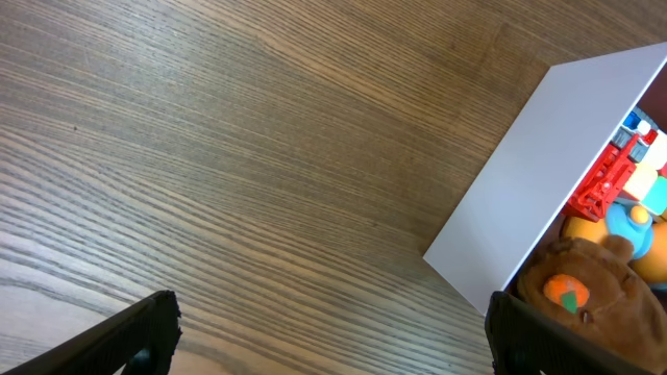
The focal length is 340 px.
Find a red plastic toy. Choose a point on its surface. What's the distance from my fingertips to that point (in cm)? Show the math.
Where the fingertips would meet: at (330, 308), depth ≈ 9.5 cm
Red plastic toy: at (608, 176), depth ≈ 22.0 cm
Forward = object depth − fingertip depth = 22.0 − 9.5 = 12.5 cm
Right of the fingertips ≈ 18.1 cm
Down from the fingertips ≈ -4.2 cm
Straight-line distance = √(forward² + right² + down²) = √(12.5² + 18.1² + (-4.2)²) = 22.4 cm
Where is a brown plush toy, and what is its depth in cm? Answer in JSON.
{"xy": [579, 284], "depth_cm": 21.3}
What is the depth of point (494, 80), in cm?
26.9
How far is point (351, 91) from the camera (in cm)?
25.4
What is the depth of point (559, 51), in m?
0.272
